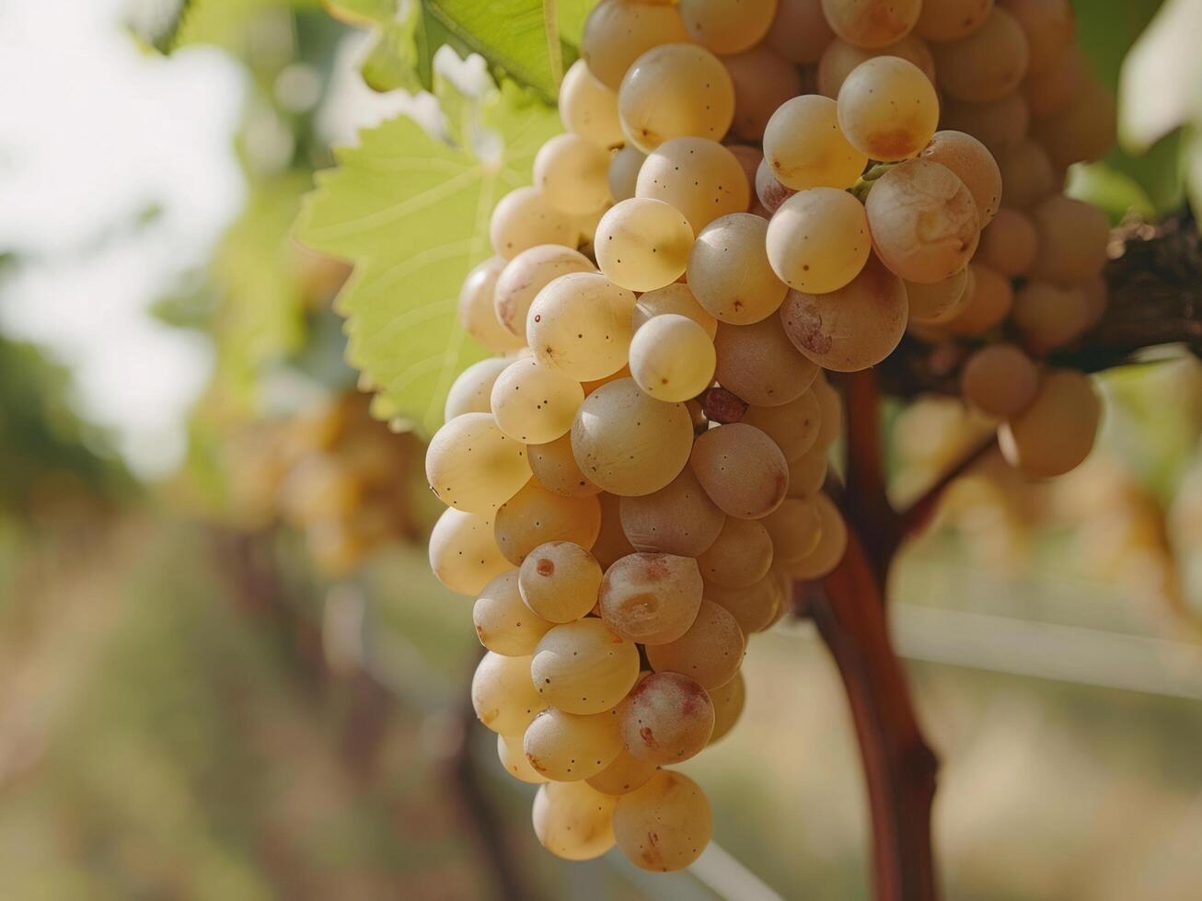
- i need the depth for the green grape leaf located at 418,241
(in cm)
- around 26.6 centimeters
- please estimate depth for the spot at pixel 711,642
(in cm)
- around 18.9 centimeters
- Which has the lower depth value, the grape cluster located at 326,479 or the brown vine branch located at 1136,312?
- the brown vine branch
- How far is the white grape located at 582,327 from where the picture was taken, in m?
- around 0.186 meters
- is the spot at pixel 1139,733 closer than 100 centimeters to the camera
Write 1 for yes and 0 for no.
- 1
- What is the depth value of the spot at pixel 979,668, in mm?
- around 941 millimeters
